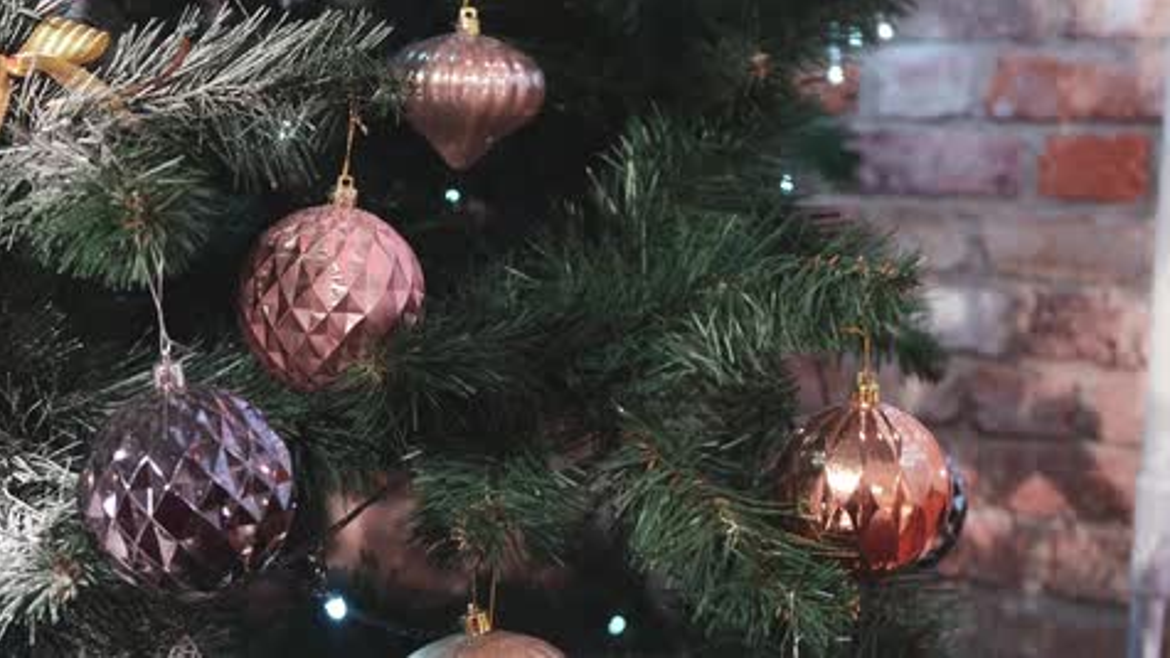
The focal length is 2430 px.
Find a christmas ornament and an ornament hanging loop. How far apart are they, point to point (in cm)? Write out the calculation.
Christmas ornament: pixel (328, 289), depth ≈ 88.0 cm
Ornament hanging loop: pixel (346, 176), depth ≈ 90.3 cm
Gap across the image ≈ 4.2 cm
Depth gap = 90.3 - 88.0 = 2.3 cm
Distance = √(gap across the image² + depth gap²) = √(4.2² + 2.3²) = 4.8 cm
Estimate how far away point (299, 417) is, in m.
0.94
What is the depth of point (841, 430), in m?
0.95
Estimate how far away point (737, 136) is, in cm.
104.5
